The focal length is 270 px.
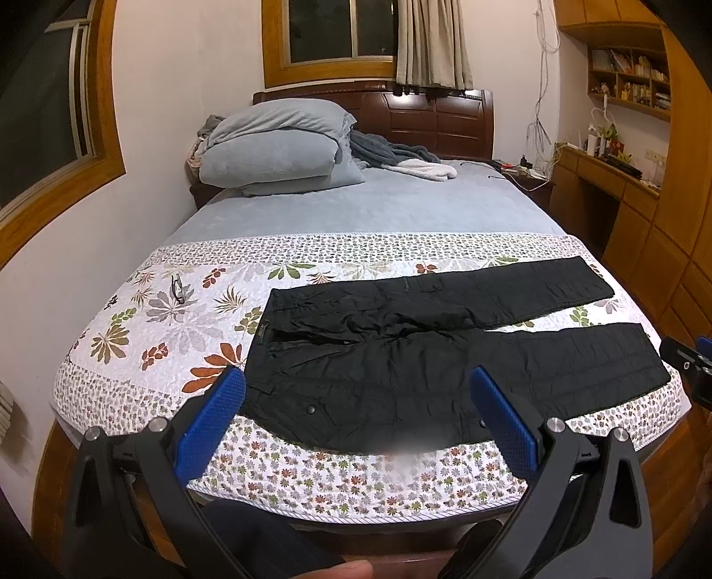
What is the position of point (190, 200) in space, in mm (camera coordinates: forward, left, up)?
(1792, 1326, 735)

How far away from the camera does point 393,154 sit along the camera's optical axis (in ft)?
4.801

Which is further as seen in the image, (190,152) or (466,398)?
(190,152)

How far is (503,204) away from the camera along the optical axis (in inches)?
43.65

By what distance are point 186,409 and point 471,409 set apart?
423 mm

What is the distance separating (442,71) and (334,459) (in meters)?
2.178

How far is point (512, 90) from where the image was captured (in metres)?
1.515

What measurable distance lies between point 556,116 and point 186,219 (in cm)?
326.7

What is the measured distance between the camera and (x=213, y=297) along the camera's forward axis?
657mm

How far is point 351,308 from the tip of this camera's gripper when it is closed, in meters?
0.452

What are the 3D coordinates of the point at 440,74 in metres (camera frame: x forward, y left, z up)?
(1.396, -0.574, 1.526)

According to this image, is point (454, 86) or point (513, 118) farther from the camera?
point (513, 118)

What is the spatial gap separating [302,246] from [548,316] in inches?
29.25

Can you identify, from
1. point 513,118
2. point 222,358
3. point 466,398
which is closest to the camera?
point 466,398

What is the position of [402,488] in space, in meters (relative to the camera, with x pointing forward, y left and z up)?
(0.314, -0.063, -0.276)

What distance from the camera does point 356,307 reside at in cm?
58.5

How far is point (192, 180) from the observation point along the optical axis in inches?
69.50

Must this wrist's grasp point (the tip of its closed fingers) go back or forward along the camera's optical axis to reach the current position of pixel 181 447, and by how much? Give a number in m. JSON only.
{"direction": "back", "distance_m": 0.068}

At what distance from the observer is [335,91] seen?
163.0cm

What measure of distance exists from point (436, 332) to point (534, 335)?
0.223 metres

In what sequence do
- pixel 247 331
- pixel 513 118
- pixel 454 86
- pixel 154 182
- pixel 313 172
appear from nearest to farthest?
pixel 247 331 → pixel 313 172 → pixel 154 182 → pixel 454 86 → pixel 513 118

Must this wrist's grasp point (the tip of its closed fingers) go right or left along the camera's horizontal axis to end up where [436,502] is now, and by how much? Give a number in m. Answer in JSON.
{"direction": "right", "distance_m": 0.112}

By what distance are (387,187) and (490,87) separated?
146.2cm

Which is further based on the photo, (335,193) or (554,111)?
(554,111)

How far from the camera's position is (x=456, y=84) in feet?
4.887

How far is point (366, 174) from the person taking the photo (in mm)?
1427

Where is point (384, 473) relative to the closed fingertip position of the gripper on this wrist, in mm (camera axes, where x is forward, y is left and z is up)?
(202, -38, -223)
